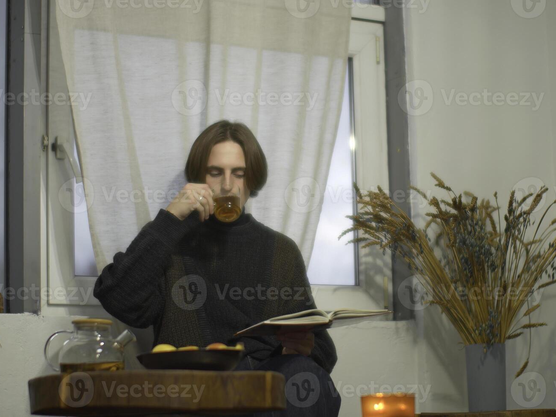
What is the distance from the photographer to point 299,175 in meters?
2.50

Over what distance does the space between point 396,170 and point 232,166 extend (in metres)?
0.83

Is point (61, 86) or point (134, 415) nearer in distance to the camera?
point (134, 415)

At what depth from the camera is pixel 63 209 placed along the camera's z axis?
2286 millimetres

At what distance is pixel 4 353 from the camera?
2030mm

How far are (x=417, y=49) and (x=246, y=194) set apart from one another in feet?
3.24

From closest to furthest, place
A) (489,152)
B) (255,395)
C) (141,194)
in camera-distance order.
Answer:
(255,395) < (141,194) < (489,152)

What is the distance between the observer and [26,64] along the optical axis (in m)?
2.30

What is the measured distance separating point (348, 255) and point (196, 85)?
0.88 metres

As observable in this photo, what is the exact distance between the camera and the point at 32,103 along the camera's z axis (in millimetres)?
2293

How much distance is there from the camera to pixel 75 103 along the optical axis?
222 cm

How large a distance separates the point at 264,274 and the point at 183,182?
17.3 inches

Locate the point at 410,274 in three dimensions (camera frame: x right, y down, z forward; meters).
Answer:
(0.50, 0.25, 2.64)

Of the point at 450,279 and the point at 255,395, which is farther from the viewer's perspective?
the point at 450,279

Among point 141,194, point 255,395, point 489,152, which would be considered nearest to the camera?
point 255,395

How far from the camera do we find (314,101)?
2569 millimetres

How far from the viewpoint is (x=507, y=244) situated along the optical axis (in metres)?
2.41

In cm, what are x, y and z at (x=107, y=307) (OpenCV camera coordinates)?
(-47, 27, 192)

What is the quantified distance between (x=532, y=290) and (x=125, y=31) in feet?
5.41

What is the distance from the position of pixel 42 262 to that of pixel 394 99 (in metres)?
1.46

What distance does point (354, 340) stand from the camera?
8.17 feet

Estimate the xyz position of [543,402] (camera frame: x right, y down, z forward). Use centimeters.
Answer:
(102, 74, 270)

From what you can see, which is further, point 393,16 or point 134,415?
point 393,16
